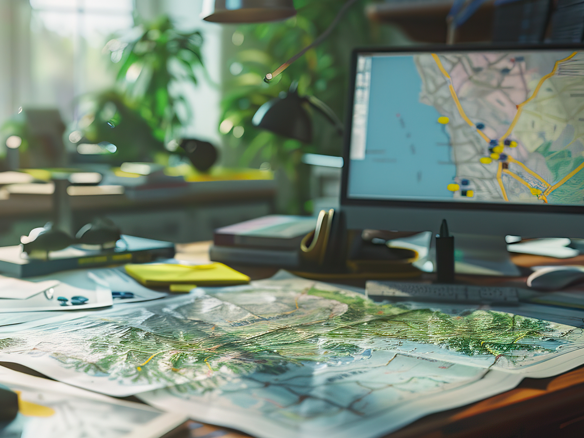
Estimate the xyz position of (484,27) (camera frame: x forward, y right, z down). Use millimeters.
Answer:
(2609, 777, -772)

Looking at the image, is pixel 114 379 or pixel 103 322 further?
pixel 103 322

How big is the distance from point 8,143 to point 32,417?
7.62ft

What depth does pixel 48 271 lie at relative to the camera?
1.15 meters

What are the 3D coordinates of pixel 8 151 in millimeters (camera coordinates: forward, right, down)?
(2624, -1163, -275)

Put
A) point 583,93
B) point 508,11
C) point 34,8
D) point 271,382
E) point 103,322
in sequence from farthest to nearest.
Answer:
point 34,8 → point 508,11 → point 583,93 → point 103,322 → point 271,382

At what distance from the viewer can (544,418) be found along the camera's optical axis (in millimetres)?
610

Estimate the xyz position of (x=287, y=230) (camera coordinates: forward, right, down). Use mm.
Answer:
(1347, -10, 24)

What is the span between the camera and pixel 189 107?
3502 mm

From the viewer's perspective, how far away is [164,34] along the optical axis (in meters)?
3.02

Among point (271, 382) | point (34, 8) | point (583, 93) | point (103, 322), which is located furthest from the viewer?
point (34, 8)

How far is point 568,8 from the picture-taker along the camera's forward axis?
1342 millimetres

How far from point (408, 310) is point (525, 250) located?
0.66 m

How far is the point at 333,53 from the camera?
11.3 feet

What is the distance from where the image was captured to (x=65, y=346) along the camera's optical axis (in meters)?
0.74

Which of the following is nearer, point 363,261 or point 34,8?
point 363,261

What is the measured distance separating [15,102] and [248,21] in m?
2.20

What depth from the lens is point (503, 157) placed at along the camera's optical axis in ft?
3.85

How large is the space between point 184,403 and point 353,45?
3169 millimetres

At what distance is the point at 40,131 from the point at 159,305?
6.41ft

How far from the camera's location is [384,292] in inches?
40.4

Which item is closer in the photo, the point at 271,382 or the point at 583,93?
the point at 271,382

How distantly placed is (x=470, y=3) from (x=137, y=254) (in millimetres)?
1716
